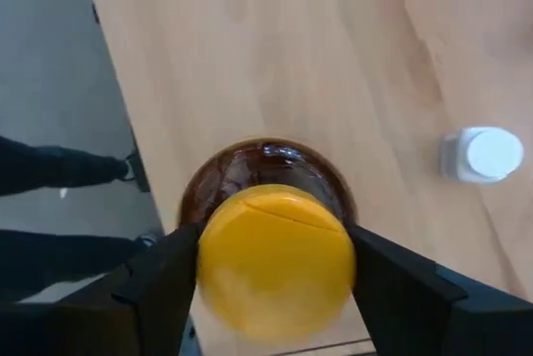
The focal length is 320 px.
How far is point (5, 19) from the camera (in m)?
1.631
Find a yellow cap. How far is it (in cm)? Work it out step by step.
Location: (277, 257)
Edges: (198, 262), (354, 262)
Apparent size = 354 - 198 = 156 px
Actual size ≈ 4.4 cm
Distance = focal length · actual size / apparent size = 320 · 4.4 / 156 = 9.0 cm
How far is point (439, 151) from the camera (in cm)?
34.3
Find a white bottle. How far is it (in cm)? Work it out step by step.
Location: (484, 149)
Edges: (482, 127), (482, 183)
Apparent size = 183 - 127 = 56 px
Actual size ≈ 4.9 cm
Distance = focal length · actual size / apparent size = 320 · 4.9 / 56 = 28.0 cm
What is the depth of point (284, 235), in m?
0.085
